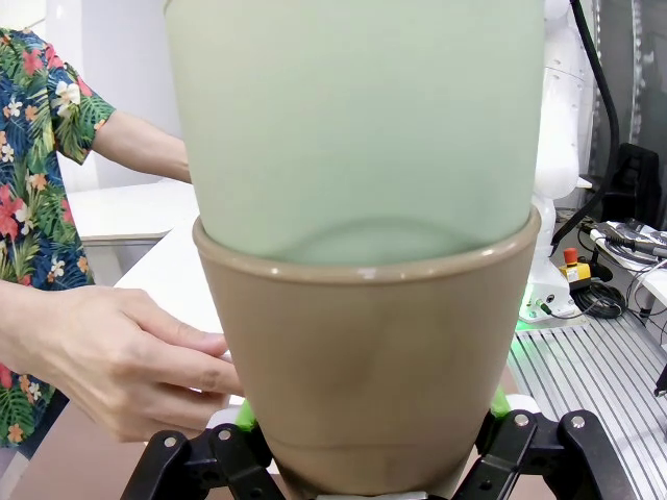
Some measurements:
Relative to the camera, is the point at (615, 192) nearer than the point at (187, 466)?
nope
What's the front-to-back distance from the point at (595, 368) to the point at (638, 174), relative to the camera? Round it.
1.41m
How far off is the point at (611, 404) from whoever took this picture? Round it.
0.52m
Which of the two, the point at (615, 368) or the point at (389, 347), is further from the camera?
the point at (615, 368)
